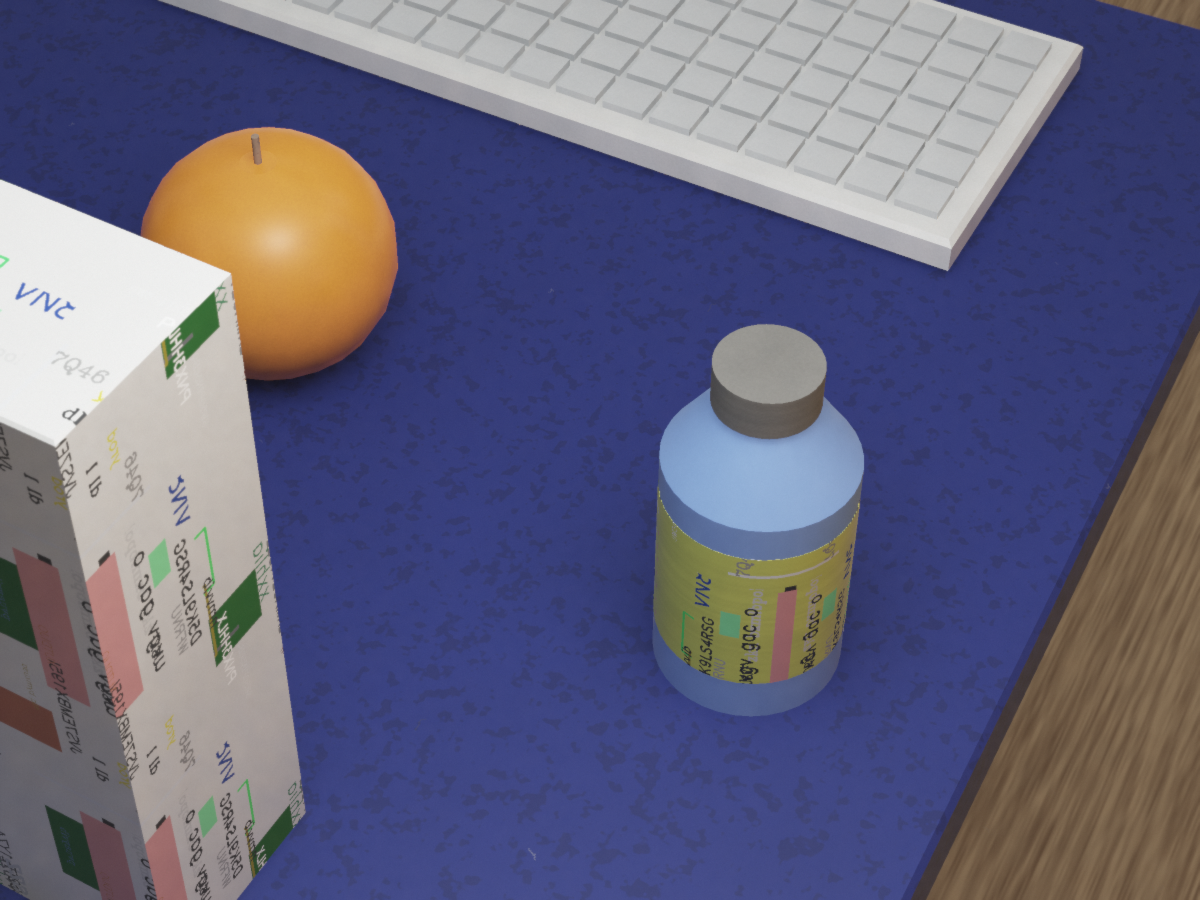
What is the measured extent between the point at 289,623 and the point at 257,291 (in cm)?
10.3

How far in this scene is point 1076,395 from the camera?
2.542 ft

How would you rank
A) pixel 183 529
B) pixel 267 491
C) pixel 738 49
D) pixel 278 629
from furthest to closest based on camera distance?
pixel 738 49 → pixel 267 491 → pixel 278 629 → pixel 183 529

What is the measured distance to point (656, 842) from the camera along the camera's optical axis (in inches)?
25.66

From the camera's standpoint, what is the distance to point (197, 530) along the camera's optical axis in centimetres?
54.2

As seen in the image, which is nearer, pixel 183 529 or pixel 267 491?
pixel 183 529

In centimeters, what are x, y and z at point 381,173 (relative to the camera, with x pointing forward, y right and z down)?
(85.1, -7.8, -9.9)

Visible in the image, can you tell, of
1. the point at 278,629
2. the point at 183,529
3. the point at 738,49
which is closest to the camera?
the point at 183,529

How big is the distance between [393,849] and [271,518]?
13.0 cm

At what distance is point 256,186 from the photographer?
0.729 m

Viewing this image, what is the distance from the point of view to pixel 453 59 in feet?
2.871

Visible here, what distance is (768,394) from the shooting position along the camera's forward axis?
612mm

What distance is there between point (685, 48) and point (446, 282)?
0.140 metres

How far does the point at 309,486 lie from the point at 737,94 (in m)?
0.228

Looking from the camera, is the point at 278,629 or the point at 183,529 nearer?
the point at 183,529

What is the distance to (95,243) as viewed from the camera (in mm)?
519

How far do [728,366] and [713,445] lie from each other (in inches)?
0.87

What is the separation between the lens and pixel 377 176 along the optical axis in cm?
85.0

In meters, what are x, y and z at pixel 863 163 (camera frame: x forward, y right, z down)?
(0.830, 0.092, -0.100)

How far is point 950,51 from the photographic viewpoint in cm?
87.6

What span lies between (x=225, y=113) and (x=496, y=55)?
0.335 ft

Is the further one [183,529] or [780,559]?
[780,559]

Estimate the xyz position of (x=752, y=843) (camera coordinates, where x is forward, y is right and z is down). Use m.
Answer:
(0.652, 0.042, 0.108)
